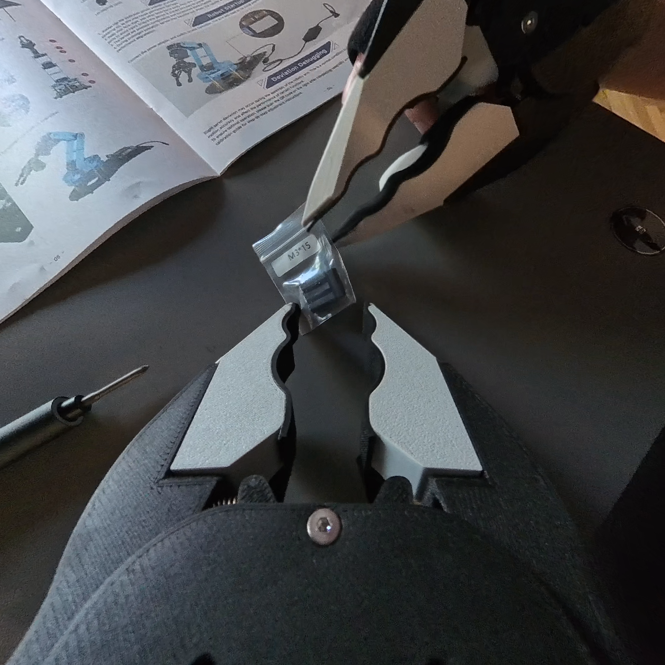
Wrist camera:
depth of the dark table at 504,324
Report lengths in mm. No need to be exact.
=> Somewhere near 154 mm.
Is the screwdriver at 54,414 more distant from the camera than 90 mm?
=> Yes
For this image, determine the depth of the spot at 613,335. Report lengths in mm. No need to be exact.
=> Looks like 153 mm.
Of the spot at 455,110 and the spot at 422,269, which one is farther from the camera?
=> The spot at 422,269 is the farther one.
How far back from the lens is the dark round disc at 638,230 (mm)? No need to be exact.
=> 171 mm or so.
